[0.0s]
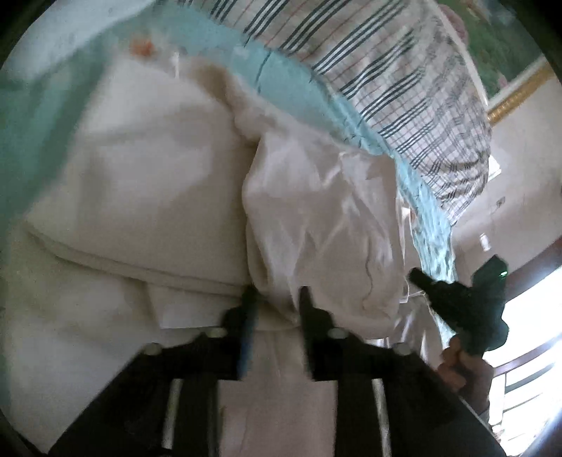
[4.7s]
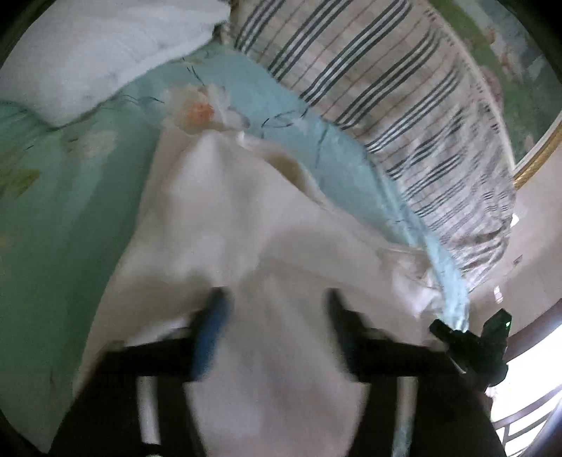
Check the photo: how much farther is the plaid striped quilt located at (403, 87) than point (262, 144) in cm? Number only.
5.6

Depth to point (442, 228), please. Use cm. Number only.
48.3

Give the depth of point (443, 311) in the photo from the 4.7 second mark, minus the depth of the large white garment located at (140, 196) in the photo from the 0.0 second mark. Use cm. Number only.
28.8

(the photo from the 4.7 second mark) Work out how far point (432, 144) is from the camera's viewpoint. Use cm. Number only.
32.8

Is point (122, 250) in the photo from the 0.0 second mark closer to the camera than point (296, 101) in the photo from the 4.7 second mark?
yep

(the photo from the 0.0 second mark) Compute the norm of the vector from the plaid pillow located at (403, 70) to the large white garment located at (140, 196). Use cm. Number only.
50.9

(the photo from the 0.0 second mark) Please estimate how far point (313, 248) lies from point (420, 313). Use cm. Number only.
24.8

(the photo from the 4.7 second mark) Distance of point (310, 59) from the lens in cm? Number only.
27.2

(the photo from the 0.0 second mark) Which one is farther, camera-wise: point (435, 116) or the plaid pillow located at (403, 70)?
point (435, 116)

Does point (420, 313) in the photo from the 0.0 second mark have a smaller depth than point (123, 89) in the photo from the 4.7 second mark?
nope

